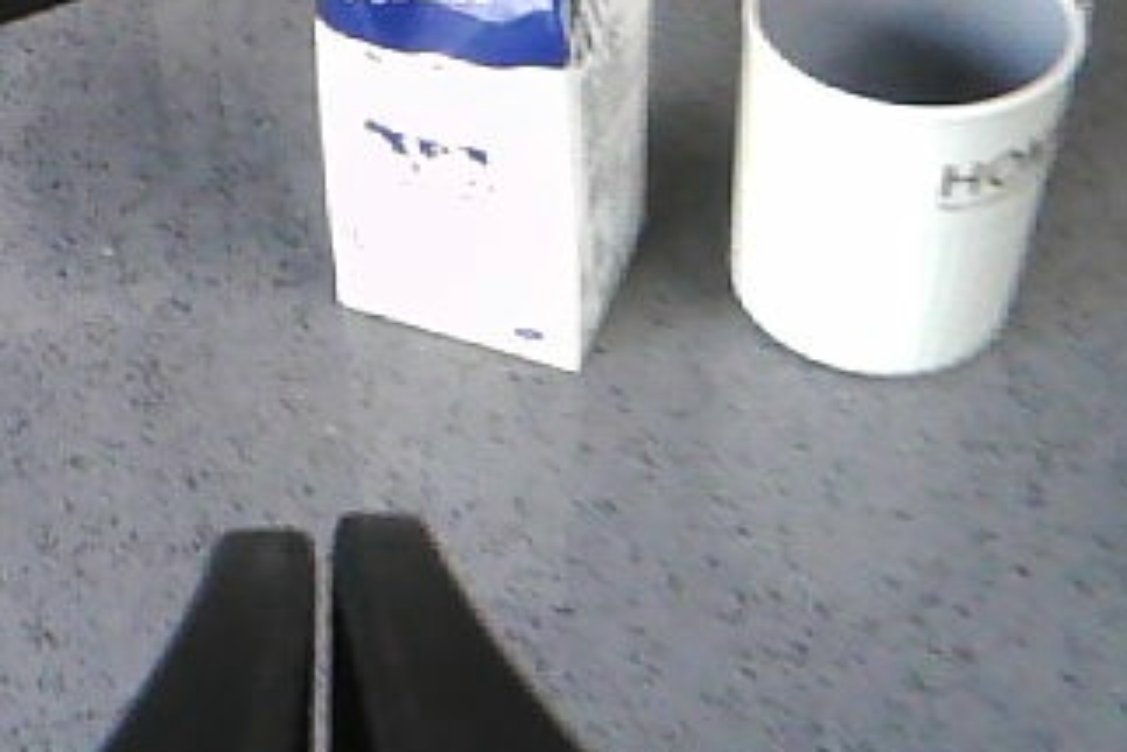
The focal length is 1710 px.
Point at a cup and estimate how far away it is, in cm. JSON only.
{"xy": [911, 54], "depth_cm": 47.9}
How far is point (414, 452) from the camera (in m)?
0.460
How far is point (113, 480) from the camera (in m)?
0.459
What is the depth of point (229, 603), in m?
0.099
